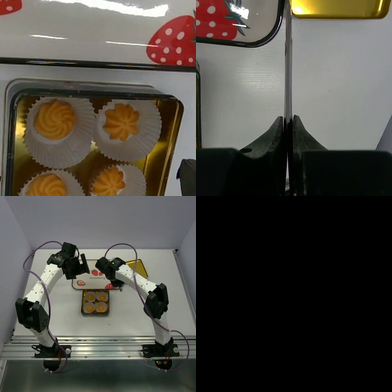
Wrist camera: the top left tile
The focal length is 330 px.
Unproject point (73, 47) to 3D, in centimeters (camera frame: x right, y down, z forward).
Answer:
(-2.4, -4.9, 33.1)

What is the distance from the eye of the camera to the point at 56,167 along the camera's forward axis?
32.7 cm

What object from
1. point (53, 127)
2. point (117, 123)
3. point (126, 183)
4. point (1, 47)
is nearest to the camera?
point (1, 47)

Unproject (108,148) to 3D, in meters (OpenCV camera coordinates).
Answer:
(0.011, 0.054, 0.354)

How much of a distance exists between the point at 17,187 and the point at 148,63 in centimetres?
18.5

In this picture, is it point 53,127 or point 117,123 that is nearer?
point 53,127

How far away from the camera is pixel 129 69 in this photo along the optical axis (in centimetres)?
34.9

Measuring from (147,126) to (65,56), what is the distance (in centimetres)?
11.6

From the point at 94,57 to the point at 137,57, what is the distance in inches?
1.91

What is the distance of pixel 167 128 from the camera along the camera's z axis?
353mm

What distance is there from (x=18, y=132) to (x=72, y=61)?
0.09 m

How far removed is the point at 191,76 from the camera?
395mm

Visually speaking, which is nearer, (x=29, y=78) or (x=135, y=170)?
(x=29, y=78)

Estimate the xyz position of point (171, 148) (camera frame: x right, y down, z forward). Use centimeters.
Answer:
(7.8, 5.4, 35.1)

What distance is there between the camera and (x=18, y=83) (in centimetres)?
31.0

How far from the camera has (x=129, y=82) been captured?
36.8cm

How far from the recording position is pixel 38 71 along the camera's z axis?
32.7 centimetres

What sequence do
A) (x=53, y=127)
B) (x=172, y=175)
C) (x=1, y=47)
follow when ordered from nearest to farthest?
1. (x=1, y=47)
2. (x=53, y=127)
3. (x=172, y=175)

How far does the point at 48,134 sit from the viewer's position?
334mm

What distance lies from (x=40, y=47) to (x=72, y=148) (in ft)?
0.34

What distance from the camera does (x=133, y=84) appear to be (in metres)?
0.37

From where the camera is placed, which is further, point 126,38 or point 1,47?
point 126,38

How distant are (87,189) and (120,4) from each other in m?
0.19
